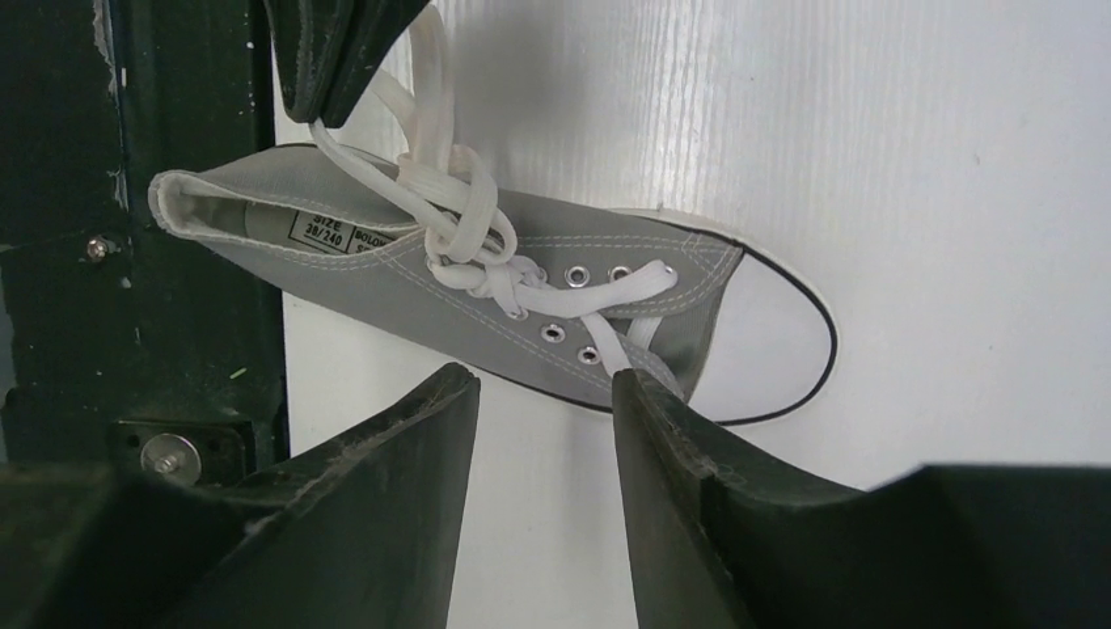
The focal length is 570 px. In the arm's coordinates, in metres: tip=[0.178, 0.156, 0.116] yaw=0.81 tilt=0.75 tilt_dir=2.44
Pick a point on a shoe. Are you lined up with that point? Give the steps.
Shoe: at (557, 291)
Going straight down, the gripper lands at: (553, 341)
Error right in the picture: about 0.003 m
Error up in the picture: about 0.020 m
Picture right, in the arm's axes = (cos(yaw), sin(yaw)) = (cos(0.81), sin(0.81)) = (0.689, 0.724)
Picture up, in the arm's axes = (-sin(yaw), cos(yaw)) = (-0.724, 0.689)
Move = error right * picture right + error up * picture up = 0.003 * (0.689, 0.724) + 0.020 * (-0.724, 0.689) = (-0.012, 0.016) m
New position = tip + move = (0.178, 0.156) + (-0.012, 0.016) = (0.166, 0.172) m
Distance to move = sqrt((-0.012)^2 + 0.016^2) = 0.02000 m
Lined up (within 0.02 m)? 0.02000 >= 0.02, so no
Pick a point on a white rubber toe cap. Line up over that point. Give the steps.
White rubber toe cap: at (773, 346)
Going straight down, the gripper lands at: (553, 341)
Error right in the picture: about 0.082 m
Error up in the picture: about -0.002 m
Picture right, in the arm's axes = (cos(yaw), sin(yaw)) = (cos(0.81), sin(0.81)) = (0.689, 0.724)
Picture up, in the arm's axes = (-sin(yaw), cos(yaw)) = (-0.724, 0.689)
Move = error right * picture right + error up * picture up = 0.082 * (0.689, 0.724) + (-0.002) * (-0.724, 0.689) = (0.058, 0.058) m
New position = tip + move = (0.178, 0.156) + (0.058, 0.058) = (0.236, 0.214) m
Distance to move = sqrt(0.058^2 + 0.058^2) = 0.082 m
Already lined up (within 0.02 m)? 0.082 >= 0.02, so no
